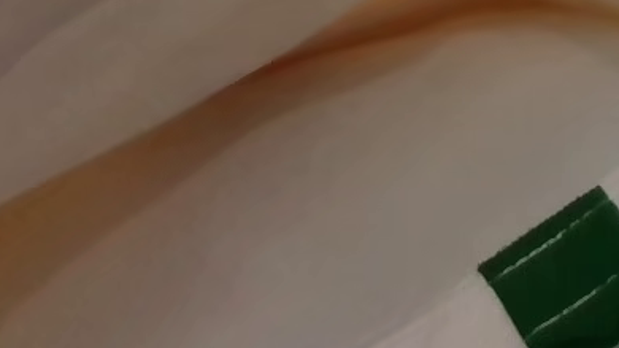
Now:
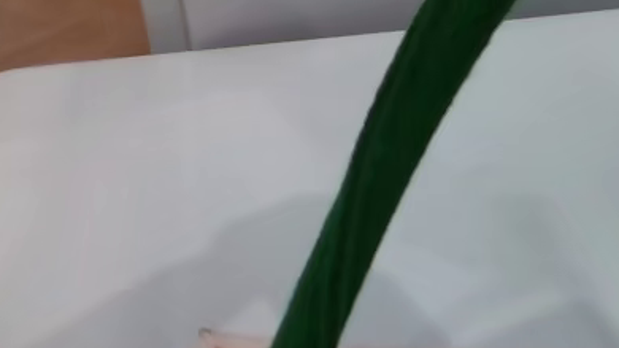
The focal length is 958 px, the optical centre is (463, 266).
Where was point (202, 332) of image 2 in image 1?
out of view
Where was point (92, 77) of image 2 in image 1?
out of view
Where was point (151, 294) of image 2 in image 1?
out of view
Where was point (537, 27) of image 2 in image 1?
out of view
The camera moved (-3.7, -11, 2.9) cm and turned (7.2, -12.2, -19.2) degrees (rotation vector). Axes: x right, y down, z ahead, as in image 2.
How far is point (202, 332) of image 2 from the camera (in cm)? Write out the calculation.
Match in image 1: out of view, so can't triangulate
Depth ≈ 45.1 cm
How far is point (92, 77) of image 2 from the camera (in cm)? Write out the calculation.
Match in image 1: out of view, so can't triangulate
Depth ≈ 69.0 cm
